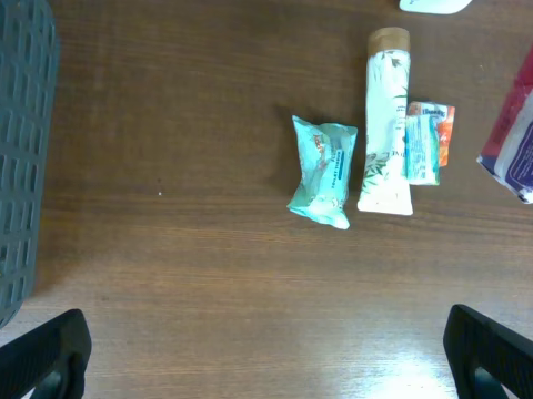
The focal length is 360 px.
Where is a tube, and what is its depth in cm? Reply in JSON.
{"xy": [385, 198], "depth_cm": 40.2}
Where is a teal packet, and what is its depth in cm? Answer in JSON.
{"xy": [327, 140], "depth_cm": 38.9}
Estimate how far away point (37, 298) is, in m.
0.39
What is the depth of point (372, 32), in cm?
45.2
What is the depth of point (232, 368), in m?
0.41
